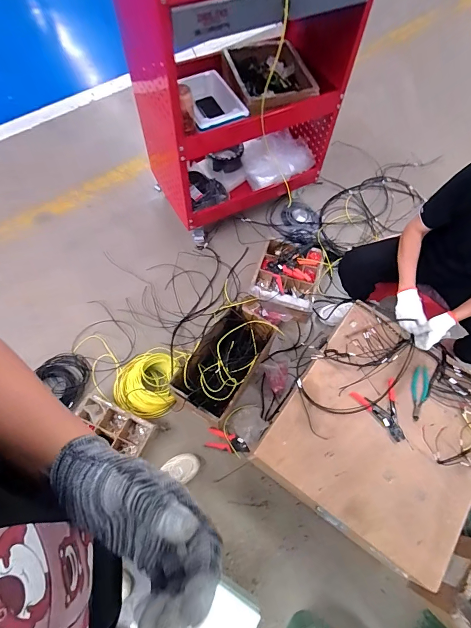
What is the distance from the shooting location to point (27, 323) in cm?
151.7

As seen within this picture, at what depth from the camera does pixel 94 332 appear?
1458 millimetres

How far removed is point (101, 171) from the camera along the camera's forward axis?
1967mm

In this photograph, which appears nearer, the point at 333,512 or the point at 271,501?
the point at 333,512

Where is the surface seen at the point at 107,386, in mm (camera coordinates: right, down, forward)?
(-499, 291, 1335)

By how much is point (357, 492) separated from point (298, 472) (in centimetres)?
17.4

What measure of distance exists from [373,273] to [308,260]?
0.38 meters

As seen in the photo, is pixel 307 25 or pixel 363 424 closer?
pixel 363 424

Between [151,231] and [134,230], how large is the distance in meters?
0.08

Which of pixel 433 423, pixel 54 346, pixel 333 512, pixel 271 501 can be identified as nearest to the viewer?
pixel 333 512

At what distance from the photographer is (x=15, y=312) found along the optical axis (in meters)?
1.52

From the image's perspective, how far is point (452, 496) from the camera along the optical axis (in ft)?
3.13

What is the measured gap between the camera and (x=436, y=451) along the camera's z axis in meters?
0.99

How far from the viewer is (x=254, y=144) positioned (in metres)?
1.62

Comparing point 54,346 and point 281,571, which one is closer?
point 281,571

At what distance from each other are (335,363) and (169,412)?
647mm

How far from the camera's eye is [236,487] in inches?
47.36

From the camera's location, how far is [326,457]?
996mm

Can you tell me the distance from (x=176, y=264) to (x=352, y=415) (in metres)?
1.00

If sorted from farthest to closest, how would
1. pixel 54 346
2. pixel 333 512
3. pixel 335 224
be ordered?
pixel 335 224 > pixel 54 346 > pixel 333 512

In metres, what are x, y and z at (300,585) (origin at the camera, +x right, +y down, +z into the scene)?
(0.220, 0.923, 1.090)

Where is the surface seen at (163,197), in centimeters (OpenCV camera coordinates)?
(-35.5, -56.2, 174.5)

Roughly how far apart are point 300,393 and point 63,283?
1189mm
